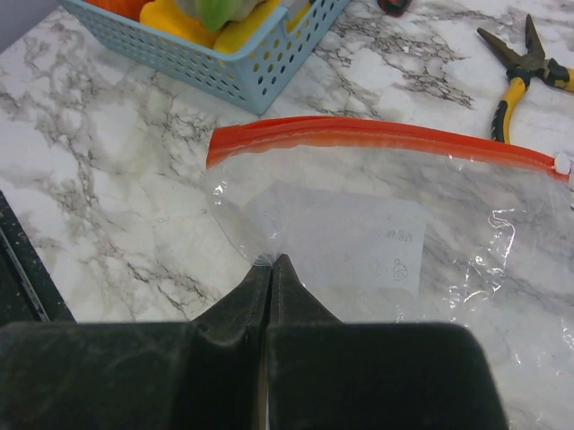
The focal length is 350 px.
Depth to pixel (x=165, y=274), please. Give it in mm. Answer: Approx. 307 mm.
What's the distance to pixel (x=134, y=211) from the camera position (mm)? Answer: Approx. 340 mm.
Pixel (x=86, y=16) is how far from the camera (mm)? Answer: Approx. 370 mm.
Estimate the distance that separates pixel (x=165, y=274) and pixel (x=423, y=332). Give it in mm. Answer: Approx. 300 mm.
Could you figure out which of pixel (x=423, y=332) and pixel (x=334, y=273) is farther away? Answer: Pixel (x=334, y=273).
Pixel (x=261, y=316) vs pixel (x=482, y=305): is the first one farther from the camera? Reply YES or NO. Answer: NO.
